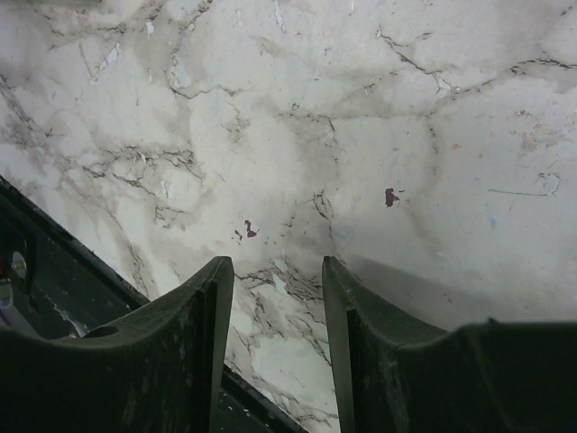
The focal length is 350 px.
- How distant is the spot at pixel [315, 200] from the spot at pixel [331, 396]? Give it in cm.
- About 10 centimetres
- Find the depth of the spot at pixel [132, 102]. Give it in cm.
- About 23 centimetres
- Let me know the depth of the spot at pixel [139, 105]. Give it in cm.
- About 22 centimetres
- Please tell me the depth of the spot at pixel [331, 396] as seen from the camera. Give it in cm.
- About 18 centimetres
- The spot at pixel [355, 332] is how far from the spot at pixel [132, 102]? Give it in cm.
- About 21 centimetres
